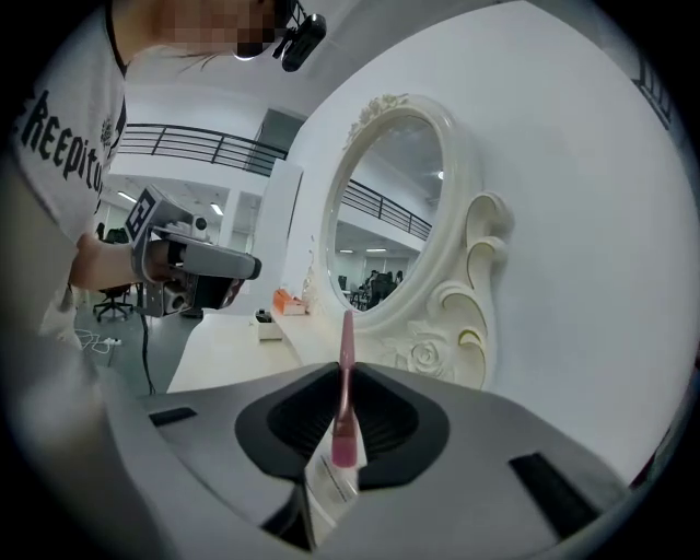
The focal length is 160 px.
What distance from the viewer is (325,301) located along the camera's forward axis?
19.55 inches

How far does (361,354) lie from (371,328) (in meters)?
0.08

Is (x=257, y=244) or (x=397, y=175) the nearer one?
(x=397, y=175)

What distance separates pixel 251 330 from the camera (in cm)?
56.7

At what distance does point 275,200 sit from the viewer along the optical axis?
1204 mm

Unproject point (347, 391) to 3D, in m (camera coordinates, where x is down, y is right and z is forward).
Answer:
(0.073, -0.002, 0.097)

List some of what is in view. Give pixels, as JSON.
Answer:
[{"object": "pink tube", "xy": [345, 373]}]

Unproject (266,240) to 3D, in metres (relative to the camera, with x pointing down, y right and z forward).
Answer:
(-0.328, -0.672, 1.230)

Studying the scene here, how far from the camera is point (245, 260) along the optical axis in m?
0.15

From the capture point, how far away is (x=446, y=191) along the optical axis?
0.21m

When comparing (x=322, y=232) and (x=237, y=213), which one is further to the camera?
(x=237, y=213)

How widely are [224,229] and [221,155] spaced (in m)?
1.46

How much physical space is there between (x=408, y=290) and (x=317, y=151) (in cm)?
123.3

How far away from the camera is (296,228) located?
1065 mm

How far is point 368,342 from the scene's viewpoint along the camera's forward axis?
1.069 ft

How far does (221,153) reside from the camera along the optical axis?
2.26 m

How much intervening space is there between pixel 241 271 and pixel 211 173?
389.1cm

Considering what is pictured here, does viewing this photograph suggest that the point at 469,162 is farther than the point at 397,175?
No
